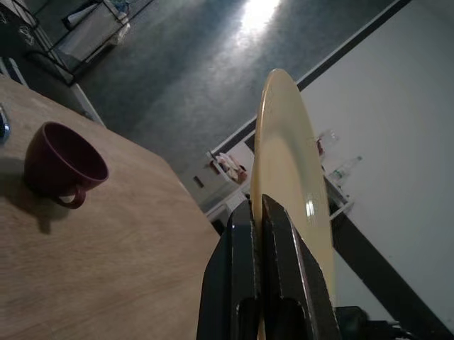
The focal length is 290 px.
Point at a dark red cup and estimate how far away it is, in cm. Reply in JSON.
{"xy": [62, 164], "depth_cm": 31.9}
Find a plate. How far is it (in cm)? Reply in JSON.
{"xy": [287, 184], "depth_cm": 19.5}
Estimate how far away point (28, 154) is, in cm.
33.0
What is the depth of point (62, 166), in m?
0.320
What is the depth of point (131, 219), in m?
0.518
